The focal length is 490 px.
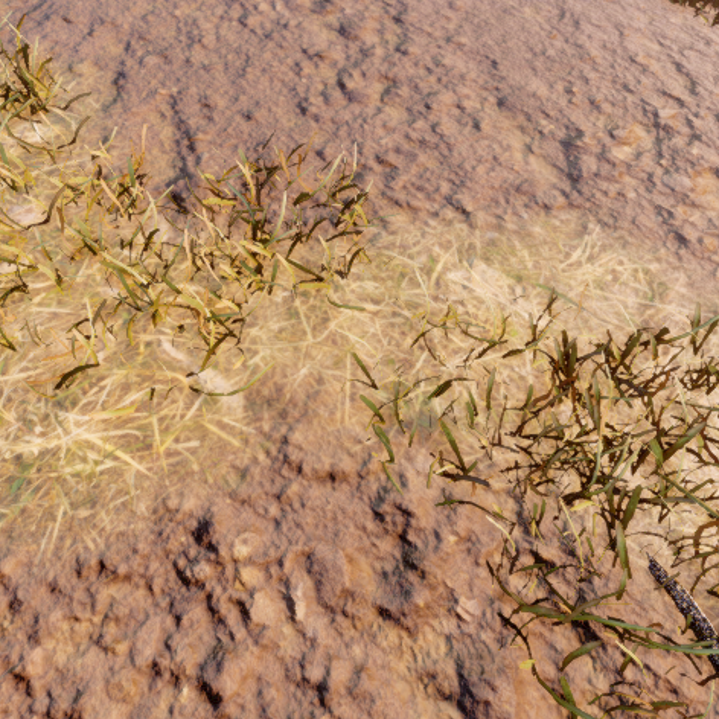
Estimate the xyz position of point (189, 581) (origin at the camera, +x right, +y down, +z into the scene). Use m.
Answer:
(-0.68, 0.87, 1.95)

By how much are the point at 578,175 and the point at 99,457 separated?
3.77 meters

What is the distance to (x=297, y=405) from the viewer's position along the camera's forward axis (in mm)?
2530

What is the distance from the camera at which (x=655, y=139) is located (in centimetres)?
400

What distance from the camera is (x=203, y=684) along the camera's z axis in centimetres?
175

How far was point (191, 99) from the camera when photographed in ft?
12.7

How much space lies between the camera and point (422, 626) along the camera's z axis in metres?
1.98

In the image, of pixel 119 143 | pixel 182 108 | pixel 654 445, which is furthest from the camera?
pixel 182 108

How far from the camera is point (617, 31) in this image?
15.7ft

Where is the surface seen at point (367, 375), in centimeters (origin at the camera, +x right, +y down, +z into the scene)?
(4, 8, 260)

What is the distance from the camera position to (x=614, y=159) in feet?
12.7

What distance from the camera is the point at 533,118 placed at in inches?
160

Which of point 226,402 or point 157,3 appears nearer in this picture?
point 226,402

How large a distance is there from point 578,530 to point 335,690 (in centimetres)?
127

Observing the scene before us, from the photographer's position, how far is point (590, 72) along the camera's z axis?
440cm

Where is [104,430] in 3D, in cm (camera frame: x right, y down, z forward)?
(-121, 33, 229)

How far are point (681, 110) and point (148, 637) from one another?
5.32 m

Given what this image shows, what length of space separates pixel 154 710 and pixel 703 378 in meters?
3.13

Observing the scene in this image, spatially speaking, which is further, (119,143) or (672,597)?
(119,143)

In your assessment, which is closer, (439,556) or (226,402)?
(439,556)

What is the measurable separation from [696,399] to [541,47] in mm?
3611

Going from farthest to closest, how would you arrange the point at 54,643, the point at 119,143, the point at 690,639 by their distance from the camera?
the point at 119,143 > the point at 690,639 > the point at 54,643

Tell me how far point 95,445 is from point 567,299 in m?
2.83
